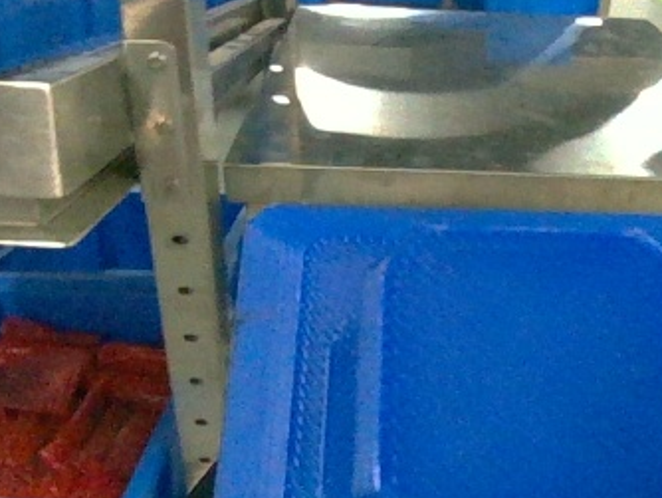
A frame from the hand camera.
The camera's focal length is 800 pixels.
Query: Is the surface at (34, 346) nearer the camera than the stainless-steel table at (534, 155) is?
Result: no
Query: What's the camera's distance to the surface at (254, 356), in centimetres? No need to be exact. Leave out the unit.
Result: 6
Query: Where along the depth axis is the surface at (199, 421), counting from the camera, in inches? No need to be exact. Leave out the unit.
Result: 30
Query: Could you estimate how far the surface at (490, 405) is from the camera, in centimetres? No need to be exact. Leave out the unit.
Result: 6
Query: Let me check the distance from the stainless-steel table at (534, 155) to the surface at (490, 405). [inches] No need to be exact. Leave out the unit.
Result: 28
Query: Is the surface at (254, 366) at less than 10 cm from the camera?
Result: yes
